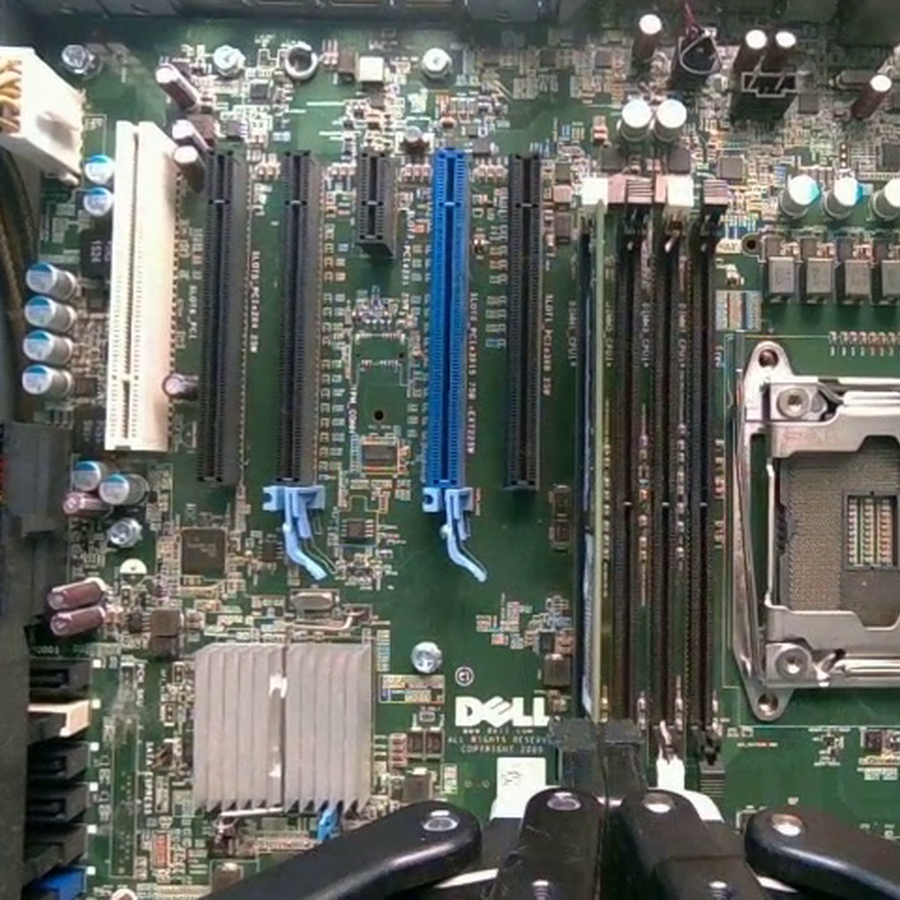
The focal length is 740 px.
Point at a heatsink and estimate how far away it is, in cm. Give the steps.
Position in the image: (285, 722)
Edges: (194, 726), (372, 726)
Apparent span = 372 − 194 = 178 px
Real span ≈ 4.5 cm
Depth = focal length × real span ÷ apparent span = 740 × 4.5 ÷ 178 = 18.7 cm
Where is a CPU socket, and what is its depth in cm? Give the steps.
Position in the image: (872, 520)
Edges: (875, 379), (875, 687)
Apparent span = 687 − 379 = 308 px
Real span ≈ 8.4 cm
Depth = focal length × real span ÷ apparent span = 740 × 8.4 ÷ 308 = 20.2 cm
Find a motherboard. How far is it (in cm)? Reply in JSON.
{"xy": [518, 383], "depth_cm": 20.0}
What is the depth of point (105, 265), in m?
0.200
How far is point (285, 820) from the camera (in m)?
0.199
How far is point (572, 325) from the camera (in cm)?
20.6
